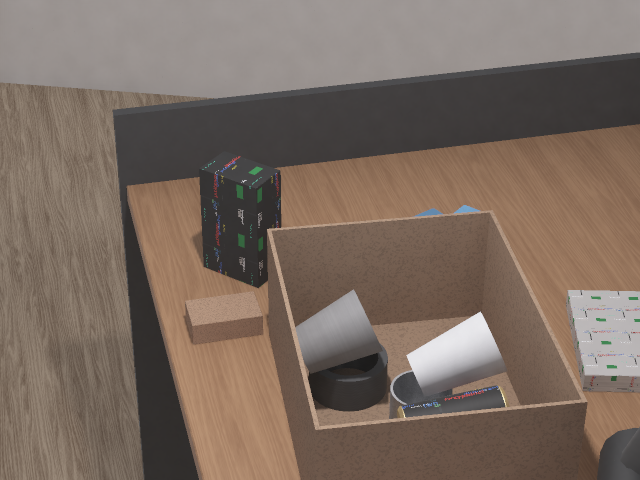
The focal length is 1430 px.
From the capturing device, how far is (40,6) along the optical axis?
4351 millimetres

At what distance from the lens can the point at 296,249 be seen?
6.133ft

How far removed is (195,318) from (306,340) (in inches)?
8.79

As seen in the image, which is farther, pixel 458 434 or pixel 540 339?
pixel 540 339

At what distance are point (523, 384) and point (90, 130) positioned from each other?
2683 millimetres

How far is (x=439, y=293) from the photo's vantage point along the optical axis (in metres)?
1.95

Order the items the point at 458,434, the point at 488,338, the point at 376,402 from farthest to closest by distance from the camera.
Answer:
the point at 376,402 > the point at 488,338 > the point at 458,434

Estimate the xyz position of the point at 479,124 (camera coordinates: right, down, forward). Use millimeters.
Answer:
(264, -191, 2370)

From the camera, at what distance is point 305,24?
4.25 metres

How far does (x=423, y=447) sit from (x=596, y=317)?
47.2cm

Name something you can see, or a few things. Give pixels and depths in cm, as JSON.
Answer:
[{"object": "box", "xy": [238, 216], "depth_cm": 198.8}]

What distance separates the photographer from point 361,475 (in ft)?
5.14

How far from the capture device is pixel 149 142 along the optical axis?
2.24m

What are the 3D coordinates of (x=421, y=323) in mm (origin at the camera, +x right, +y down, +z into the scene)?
(139, 114, 1961)

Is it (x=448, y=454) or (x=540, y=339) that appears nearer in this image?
(x=448, y=454)

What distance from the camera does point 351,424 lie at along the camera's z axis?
1528 mm

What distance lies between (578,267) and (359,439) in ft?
2.17

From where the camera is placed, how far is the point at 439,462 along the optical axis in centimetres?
157.4
